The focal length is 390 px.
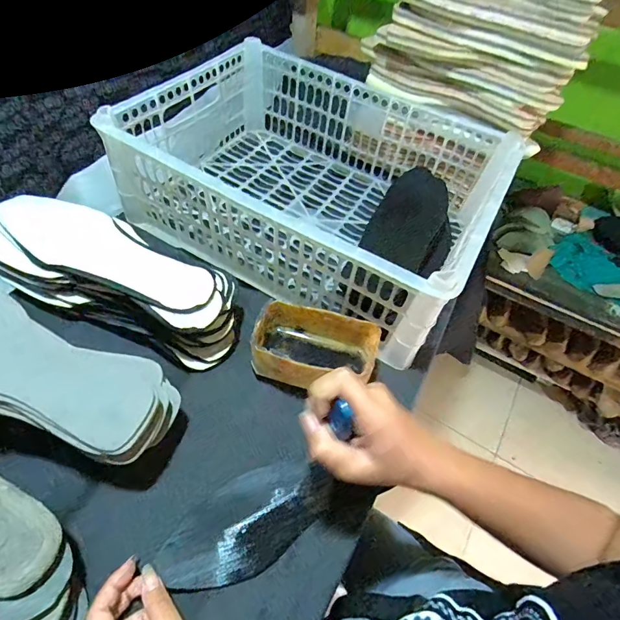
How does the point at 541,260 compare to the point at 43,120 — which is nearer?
the point at 43,120

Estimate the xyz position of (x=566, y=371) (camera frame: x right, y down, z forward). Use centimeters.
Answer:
(79.8, 19.3, 121.3)

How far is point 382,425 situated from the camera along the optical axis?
0.829ft

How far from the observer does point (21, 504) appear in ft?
0.952

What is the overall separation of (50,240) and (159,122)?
0.211 metres

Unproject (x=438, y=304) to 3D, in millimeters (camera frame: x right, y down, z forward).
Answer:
(117, -5, 355)

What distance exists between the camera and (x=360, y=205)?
0.605m

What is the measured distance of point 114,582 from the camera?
0.951 ft

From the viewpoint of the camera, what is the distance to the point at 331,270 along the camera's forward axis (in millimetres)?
412

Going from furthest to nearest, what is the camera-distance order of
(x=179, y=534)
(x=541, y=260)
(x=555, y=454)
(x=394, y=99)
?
(x=555, y=454)
(x=541, y=260)
(x=394, y=99)
(x=179, y=534)

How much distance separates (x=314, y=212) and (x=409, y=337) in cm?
27.3

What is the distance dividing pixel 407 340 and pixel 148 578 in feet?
0.997

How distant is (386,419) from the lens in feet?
0.842

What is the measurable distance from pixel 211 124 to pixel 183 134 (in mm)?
62

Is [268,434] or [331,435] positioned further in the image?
[268,434]

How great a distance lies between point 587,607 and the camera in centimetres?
24.6

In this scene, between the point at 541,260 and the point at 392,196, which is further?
the point at 541,260

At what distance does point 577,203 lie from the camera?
3.484 feet

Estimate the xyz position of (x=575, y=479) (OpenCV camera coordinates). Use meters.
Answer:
(0.866, 0.553, 1.271)

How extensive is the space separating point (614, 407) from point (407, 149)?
110.7 centimetres

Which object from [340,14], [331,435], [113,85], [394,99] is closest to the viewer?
[331,435]

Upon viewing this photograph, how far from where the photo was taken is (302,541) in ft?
1.126

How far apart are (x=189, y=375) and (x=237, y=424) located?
3.03 inches
